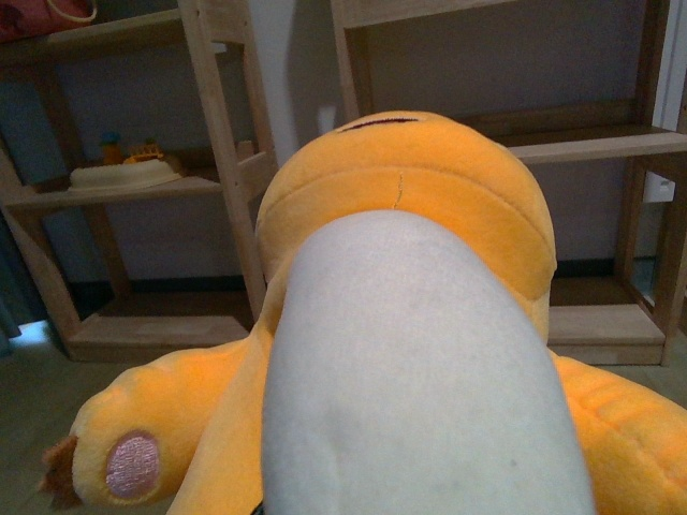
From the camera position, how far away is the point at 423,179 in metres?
0.10

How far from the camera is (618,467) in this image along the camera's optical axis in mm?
95

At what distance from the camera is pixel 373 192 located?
100 millimetres

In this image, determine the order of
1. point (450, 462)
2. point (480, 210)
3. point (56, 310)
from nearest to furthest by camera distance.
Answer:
point (450, 462)
point (480, 210)
point (56, 310)

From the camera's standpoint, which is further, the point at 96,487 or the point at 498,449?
the point at 96,487

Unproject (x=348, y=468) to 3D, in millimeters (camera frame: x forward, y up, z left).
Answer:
(70, -34, -1)

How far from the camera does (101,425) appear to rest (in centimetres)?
11.4

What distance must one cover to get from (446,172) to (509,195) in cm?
1.6

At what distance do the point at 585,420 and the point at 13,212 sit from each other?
4.134 ft

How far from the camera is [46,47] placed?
827 millimetres

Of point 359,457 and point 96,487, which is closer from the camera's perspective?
point 359,457

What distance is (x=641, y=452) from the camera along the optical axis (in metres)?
0.09

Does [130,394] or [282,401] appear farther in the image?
[130,394]

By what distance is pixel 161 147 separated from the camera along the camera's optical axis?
43.52 inches

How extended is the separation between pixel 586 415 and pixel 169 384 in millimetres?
111

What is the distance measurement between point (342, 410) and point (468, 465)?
0.86 inches

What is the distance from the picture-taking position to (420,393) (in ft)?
0.23

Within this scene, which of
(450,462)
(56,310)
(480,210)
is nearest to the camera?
(450,462)

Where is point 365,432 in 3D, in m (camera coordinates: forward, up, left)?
(0.071, -0.028, -0.004)

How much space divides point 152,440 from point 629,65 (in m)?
1.09

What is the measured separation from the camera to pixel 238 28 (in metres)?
0.87

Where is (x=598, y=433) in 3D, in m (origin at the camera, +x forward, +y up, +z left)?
(0.100, -0.041, -0.060)
